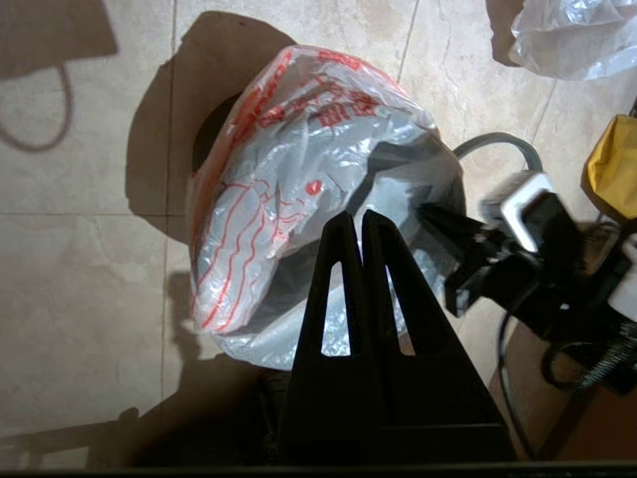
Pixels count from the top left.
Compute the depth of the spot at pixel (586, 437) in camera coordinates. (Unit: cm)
118.8cm

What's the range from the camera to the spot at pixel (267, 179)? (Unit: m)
0.316m

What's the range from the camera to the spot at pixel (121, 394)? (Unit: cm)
69.4cm

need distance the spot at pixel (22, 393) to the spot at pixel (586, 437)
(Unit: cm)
135.9cm

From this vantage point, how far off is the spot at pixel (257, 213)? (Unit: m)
0.320m

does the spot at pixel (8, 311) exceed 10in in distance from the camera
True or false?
true

